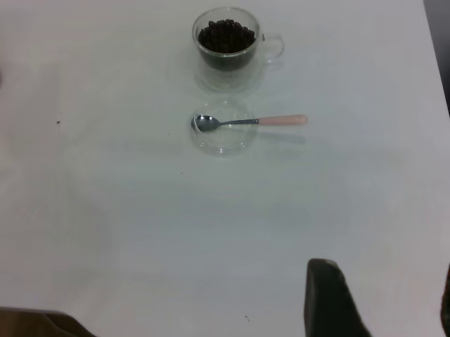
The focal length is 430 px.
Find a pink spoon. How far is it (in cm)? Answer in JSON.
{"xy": [207, 123], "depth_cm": 55.0}
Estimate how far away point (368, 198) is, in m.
0.501
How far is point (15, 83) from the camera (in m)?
0.598
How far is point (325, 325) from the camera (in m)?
0.088
